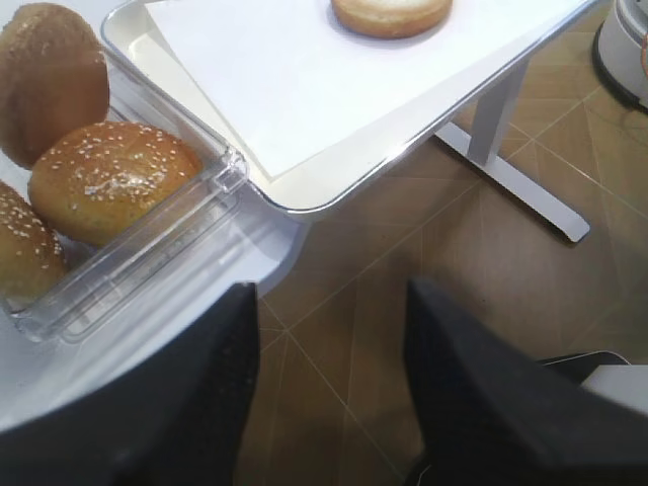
point (496, 58) observed depth - 357 millimeters
the floor @ (475, 244) camera depth - 1198 millimeters
camera-to-tray @ (294, 196) distance - 300 millimeters
depth reading for point (591, 123) - 1351 millimeters
nearest to cam (point (476, 203)|point (27, 117)) - Point (27, 117)
